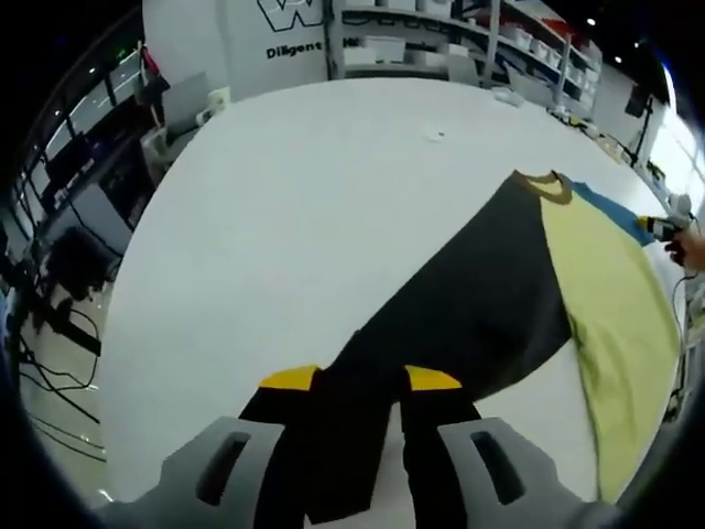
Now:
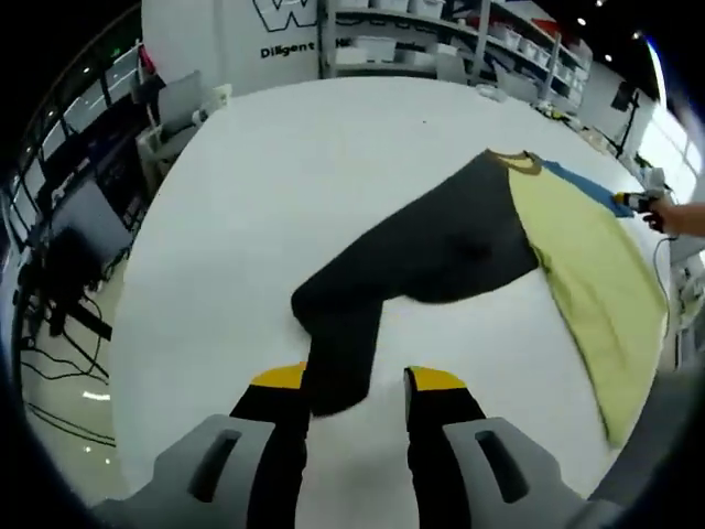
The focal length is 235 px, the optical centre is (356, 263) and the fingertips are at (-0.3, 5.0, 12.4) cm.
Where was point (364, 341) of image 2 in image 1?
[371, 440]
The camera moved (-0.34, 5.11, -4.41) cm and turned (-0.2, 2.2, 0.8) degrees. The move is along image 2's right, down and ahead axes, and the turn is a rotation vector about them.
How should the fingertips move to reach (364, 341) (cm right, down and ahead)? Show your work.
Same point in image 1: (371, 440)
Lens distortion: too large to triangulate
Depth ≈ 14.1 cm
Right of the camera = (x − centre x) × depth / focal length = (364 − 356) × 14.1 / 235 = 0.5 cm
Down from the camera = (y − centre y) × depth / focal length = (341 − 263) × 14.1 / 235 = 4.7 cm
From the fingertips = (right, down, depth) − fingertips = (0.5, 4.7, 14.1) − (-0.3, 5.0, 12.4) = (0.8, -0.3, 1.7) cm
Between the fingers? no
